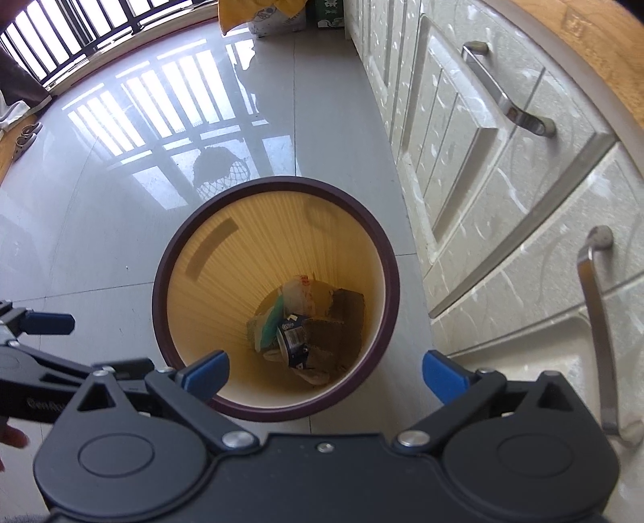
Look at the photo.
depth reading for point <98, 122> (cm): 85.5
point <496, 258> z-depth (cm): 22.1
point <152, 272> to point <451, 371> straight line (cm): 64.8
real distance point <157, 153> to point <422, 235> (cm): 76.4
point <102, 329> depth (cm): 54.2
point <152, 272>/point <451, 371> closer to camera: point <451, 371>
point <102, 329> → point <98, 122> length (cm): 95.7
